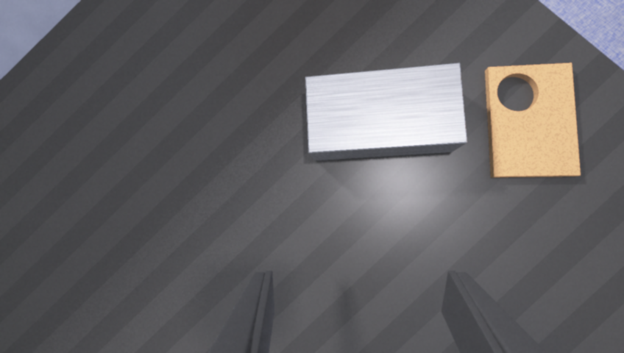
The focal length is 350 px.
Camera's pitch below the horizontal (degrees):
81
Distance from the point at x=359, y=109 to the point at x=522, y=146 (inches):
6
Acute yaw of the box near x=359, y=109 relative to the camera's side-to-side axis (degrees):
3
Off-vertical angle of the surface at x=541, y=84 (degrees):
89
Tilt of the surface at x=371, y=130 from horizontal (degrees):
0
